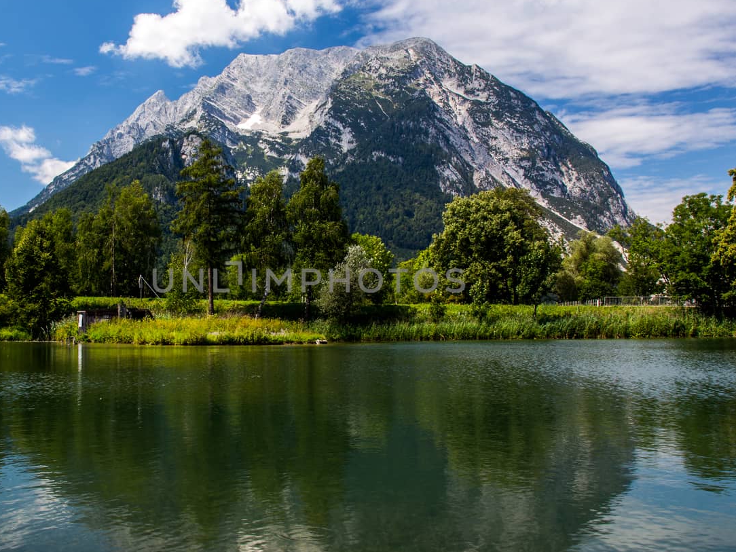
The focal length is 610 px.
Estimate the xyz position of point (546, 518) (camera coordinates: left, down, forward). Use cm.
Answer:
(-247, 339, 885)

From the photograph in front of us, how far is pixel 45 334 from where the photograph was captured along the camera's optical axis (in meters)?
48.7

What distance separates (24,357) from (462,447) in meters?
29.6

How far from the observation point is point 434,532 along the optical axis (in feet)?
26.3

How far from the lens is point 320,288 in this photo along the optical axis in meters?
52.3

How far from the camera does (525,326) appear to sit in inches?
2187

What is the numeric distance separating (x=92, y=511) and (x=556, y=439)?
9720 millimetres

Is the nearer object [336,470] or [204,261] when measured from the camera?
[336,470]

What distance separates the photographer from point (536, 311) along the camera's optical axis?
58179mm

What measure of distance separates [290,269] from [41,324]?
21762 millimetres

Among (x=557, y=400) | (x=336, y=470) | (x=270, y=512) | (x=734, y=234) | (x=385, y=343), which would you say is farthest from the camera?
(x=734, y=234)

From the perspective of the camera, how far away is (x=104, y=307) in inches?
1973

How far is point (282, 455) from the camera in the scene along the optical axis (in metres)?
11.7

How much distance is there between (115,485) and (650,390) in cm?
1847

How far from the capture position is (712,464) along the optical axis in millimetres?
12245

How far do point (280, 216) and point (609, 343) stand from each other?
29.9 m

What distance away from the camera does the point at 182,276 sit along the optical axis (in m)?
56.2

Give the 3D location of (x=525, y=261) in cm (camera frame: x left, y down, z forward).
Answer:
(-1513, -143, 6128)

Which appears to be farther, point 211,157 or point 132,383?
point 211,157

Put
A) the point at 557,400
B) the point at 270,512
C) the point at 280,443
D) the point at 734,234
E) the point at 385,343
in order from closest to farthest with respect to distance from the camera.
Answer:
1. the point at 270,512
2. the point at 280,443
3. the point at 557,400
4. the point at 385,343
5. the point at 734,234

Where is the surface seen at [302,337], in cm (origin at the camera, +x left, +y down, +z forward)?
(533, 497, 4886)

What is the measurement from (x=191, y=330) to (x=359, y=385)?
26477mm

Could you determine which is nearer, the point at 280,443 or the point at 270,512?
the point at 270,512
